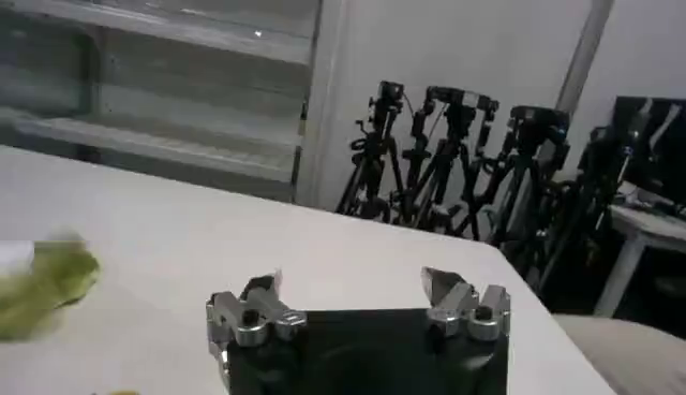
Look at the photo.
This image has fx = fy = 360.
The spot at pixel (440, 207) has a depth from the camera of 4.4 ft.
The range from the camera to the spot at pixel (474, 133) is 4.6 ft.
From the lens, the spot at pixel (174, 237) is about 1.5 ft away.
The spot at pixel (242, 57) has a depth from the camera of 4.5 ft.
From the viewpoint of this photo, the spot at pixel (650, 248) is 4.3 ft away.
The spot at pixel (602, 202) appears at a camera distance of 3.8 ft.
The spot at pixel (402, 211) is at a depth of 4.2 ft.
